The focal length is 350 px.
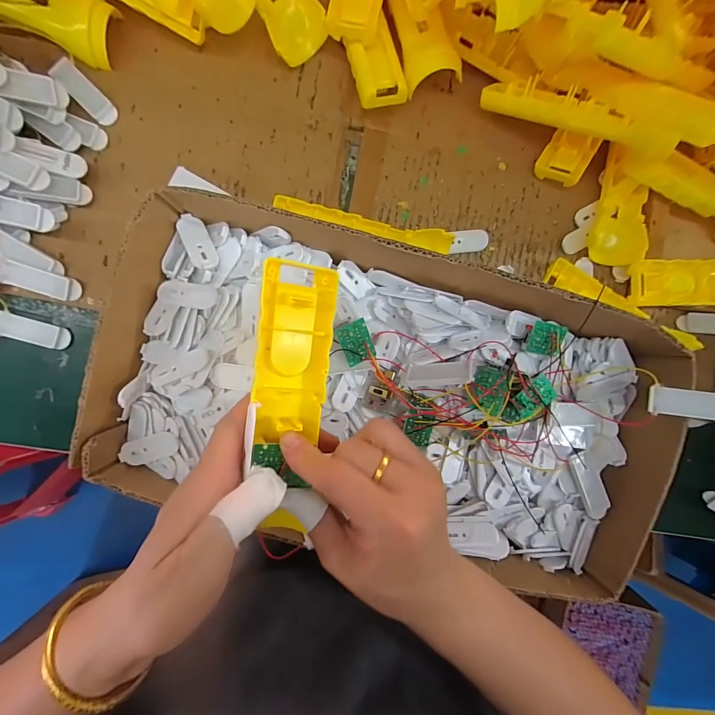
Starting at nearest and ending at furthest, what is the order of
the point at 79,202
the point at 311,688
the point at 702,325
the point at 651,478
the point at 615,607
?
1. the point at 311,688
2. the point at 651,478
3. the point at 79,202
4. the point at 702,325
5. the point at 615,607

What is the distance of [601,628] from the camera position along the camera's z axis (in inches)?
28.14

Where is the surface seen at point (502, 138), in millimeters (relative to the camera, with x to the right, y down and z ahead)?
(146, -218, 352)

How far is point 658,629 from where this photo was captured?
0.721 m

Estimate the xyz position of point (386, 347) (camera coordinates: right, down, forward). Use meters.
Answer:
(0.026, -0.008, 0.301)

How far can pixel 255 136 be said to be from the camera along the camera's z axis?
0.329 metres

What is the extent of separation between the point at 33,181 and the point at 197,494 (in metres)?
0.294

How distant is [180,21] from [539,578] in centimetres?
56.4

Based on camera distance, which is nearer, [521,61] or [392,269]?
[392,269]

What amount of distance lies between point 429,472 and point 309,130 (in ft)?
1.064

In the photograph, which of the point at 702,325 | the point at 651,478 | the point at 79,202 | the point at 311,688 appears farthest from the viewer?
the point at 702,325

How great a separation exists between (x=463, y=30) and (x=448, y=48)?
1.84 inches

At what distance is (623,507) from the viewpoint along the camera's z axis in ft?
0.916

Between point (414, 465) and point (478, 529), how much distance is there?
5.93 inches

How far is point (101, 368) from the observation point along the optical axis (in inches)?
9.67

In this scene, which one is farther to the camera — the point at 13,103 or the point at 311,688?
the point at 13,103

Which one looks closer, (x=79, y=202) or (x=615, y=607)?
(x=79, y=202)

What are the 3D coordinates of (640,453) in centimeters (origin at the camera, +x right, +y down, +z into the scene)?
(22.9, 7.8, 27.4)

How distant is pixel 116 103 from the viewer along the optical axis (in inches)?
12.51

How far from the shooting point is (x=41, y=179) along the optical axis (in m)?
0.285

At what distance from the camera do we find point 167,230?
0.885ft

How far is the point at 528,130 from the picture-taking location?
0.350 metres

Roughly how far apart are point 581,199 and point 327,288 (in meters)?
0.306
